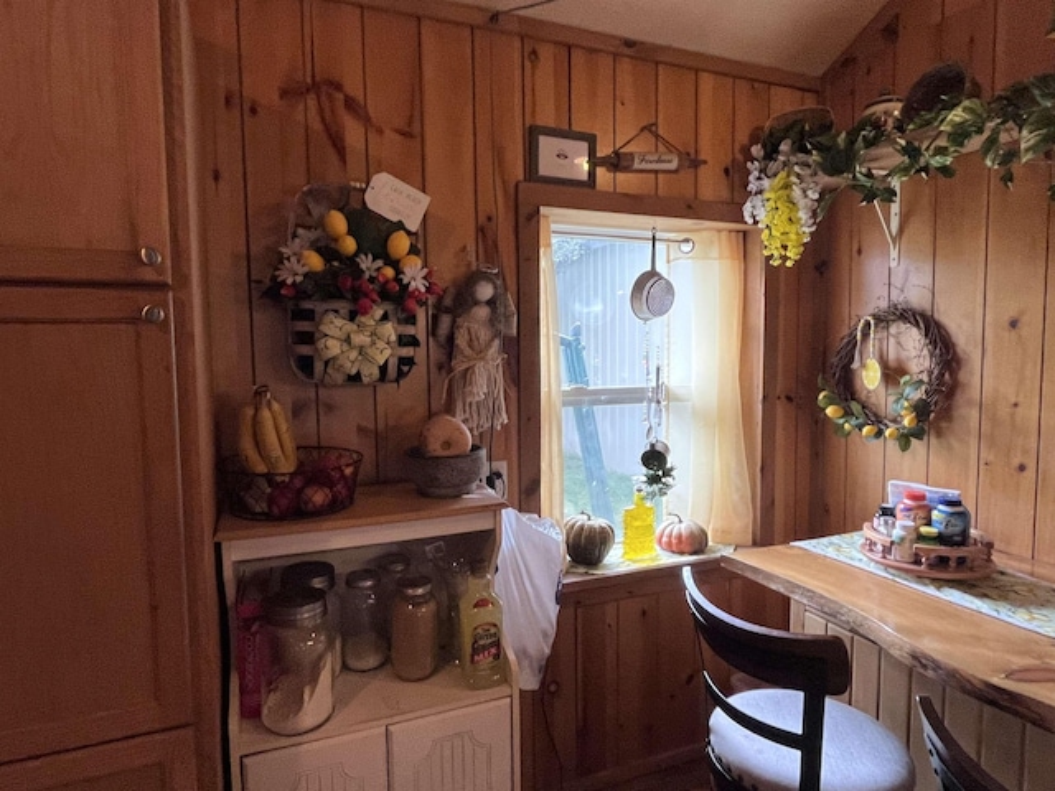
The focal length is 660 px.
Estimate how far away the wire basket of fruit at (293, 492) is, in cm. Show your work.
Edge pixels: (220, 492), (358, 476)
Physical size ≈ 27.6 cm
Size in pixels = √((358 - 220)² + (492 - 476)²) = 139 px
Distance from the camera = focal length · physical size / size in pixels = 660 · 27.6 / 139 = 131.1 cm
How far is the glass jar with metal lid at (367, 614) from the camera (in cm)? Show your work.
Edge pixels: (362, 569), (365, 672)
Physical size ≈ 22.9 cm
Size in pixels = √((365 - 362)² + (672 - 569)²) = 103 px
Distance from the camera = focal length · physical size / size in pixels = 660 · 22.9 / 103 = 146.7 cm
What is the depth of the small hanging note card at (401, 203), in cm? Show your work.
Edge pixels: (366, 185), (424, 216)
Physical size ≈ 15.6 cm
Size in pixels = √((424 - 366)² + (216 - 185)²) = 66 px
Distance from the camera = focal length · physical size / size in pixels = 660 · 15.6 / 66 = 156.0 cm
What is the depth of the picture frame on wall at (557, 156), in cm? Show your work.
Edge pixels: (527, 156), (596, 156)
Physical size ≈ 18.9 cm
Size in pixels = 596 - 527 = 69 px
Distance from the camera = focal length · physical size / size in pixels = 660 · 18.9 / 69 = 180.8 cm
